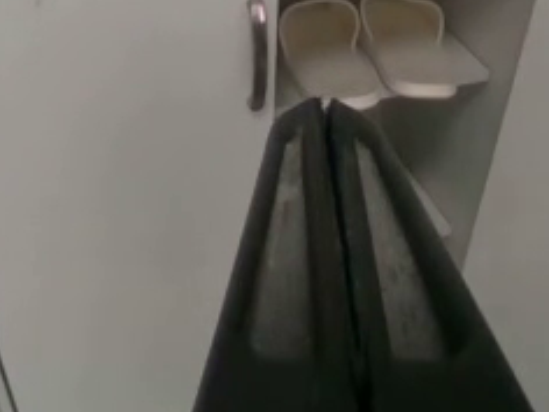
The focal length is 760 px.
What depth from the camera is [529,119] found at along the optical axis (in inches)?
25.65

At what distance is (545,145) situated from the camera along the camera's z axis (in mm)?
659

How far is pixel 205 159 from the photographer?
0.556m

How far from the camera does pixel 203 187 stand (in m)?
0.575

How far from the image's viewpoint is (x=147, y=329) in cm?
66.1

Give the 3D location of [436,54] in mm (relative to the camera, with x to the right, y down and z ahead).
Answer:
(151, -142, 702)

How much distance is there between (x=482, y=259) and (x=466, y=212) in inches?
1.95

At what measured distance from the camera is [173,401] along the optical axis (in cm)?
74.7

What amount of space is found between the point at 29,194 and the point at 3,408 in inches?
9.22

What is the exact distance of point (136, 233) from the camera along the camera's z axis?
0.581 metres

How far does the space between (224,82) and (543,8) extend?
265 millimetres

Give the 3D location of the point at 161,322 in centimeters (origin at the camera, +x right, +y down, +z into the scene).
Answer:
(-9.7, 9.9, 66.3)

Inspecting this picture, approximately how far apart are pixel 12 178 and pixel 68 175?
0.037 m

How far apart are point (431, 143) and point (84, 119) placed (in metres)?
0.427

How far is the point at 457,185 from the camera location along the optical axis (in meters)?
0.782

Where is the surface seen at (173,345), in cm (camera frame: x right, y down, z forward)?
(-9.0, 12.4, 68.9)

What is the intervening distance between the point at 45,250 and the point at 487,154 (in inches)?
16.03

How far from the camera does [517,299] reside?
2.560 feet
